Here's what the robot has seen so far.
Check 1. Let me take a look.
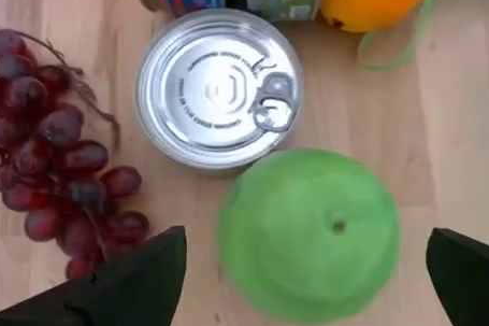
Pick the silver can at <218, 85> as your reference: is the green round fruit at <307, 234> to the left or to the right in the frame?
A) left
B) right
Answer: B
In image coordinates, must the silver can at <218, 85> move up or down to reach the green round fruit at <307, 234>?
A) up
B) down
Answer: B
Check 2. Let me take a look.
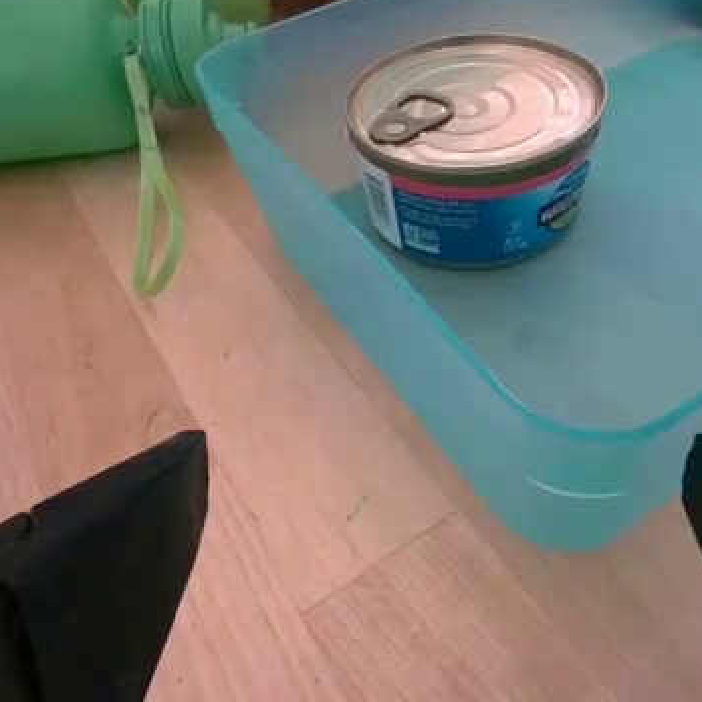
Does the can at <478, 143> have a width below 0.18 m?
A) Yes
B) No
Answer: A
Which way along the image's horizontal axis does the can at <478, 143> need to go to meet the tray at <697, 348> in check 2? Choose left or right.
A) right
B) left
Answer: A
